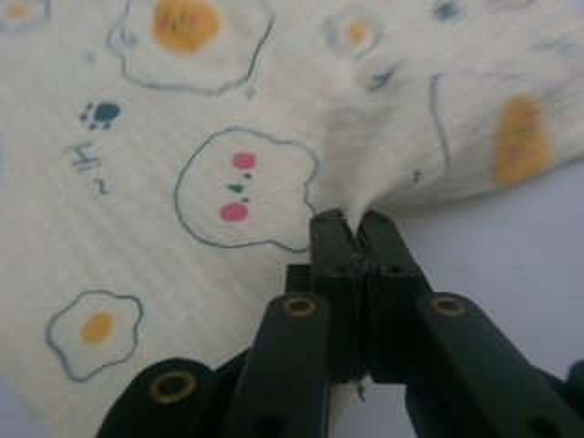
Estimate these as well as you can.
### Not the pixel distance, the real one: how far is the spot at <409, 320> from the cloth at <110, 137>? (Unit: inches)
5.8 in

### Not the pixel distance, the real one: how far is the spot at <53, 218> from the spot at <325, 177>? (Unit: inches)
4.1 in

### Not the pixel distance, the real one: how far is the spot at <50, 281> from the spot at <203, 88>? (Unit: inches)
3.9 in

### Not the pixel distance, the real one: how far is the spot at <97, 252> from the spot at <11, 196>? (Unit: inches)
1.7 in

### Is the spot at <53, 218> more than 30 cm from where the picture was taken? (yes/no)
no

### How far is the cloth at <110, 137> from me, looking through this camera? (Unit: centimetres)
16.9 cm

